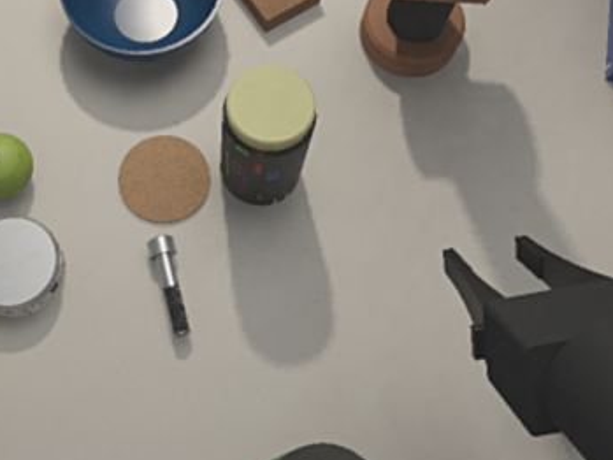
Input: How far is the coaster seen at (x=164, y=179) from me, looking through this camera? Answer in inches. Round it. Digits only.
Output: 30
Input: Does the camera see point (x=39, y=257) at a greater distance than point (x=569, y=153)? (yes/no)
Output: no
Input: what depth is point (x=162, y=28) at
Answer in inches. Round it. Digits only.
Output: 32
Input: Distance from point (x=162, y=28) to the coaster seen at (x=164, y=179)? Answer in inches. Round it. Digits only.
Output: 6
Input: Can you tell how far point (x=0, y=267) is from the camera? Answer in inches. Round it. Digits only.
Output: 27
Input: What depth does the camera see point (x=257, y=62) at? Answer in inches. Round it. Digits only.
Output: 32
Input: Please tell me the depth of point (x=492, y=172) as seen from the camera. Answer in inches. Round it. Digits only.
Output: 32
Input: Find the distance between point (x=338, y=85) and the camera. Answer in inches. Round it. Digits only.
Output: 32
